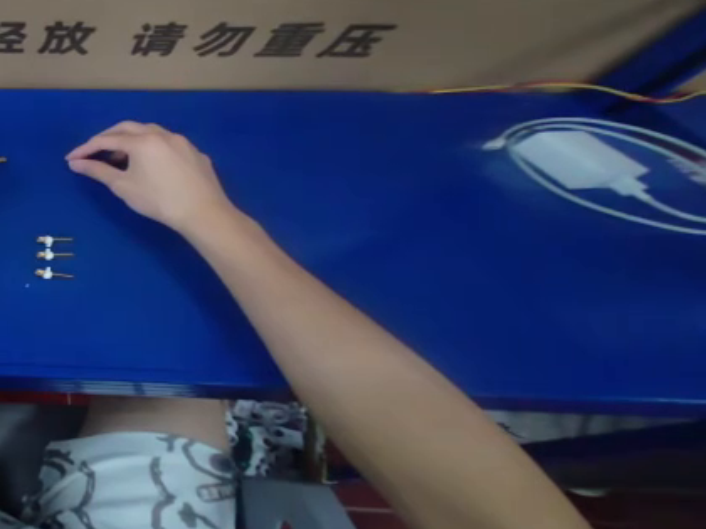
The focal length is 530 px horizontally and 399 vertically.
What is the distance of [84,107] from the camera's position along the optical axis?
0.525m

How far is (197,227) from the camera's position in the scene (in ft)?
1.289

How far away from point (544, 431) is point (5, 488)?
108.3cm

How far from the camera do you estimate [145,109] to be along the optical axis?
574 millimetres

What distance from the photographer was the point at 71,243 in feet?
1.272

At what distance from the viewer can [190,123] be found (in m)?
0.632

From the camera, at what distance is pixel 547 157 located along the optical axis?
2.180 ft

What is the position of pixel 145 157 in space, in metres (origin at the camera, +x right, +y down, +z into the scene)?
(-0.112, -0.099, 0.399)

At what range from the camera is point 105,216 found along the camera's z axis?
42.0cm

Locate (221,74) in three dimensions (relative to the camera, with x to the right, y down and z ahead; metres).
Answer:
(-0.088, -0.247, 0.579)

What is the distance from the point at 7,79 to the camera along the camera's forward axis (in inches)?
18.31

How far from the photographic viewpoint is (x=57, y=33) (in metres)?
0.434

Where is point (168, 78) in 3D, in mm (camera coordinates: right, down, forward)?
(-132, -243, 553)
